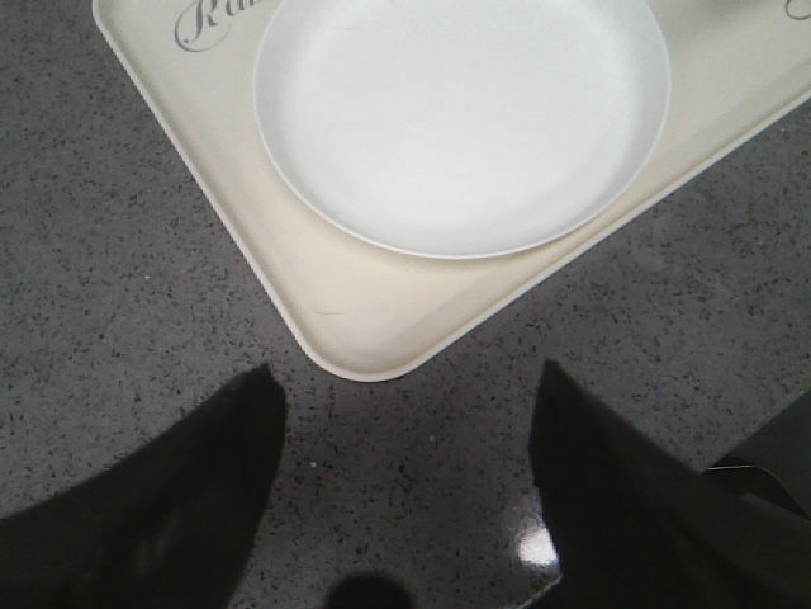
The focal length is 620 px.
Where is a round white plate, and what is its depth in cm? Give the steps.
Position in the image: (444, 127)
Opposite edges: (260, 128), (660, 128)
Apparent span = 660 − 260 = 400 px
True span ≈ 17.4 cm
Distance from the camera = focal length × true span / apparent span = 620 × 17.4 / 400 = 27.0 cm
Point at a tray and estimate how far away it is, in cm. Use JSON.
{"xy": [370, 311], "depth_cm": 26.0}
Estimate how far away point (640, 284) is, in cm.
25.7
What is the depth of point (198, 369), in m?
0.257
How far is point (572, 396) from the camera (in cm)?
10.4
